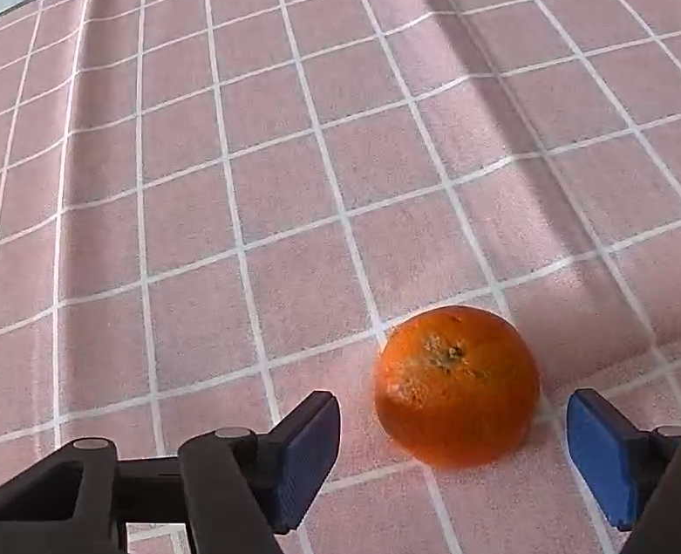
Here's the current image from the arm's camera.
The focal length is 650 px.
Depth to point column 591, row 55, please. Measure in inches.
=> About 9.7 inches
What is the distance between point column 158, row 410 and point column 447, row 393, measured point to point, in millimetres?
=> About 99 millimetres
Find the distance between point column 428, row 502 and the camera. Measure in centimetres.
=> About 17.0 centimetres
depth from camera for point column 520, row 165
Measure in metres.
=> About 0.219 metres
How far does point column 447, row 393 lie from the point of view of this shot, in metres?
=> About 0.151 metres
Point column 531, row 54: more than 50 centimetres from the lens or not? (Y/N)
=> N
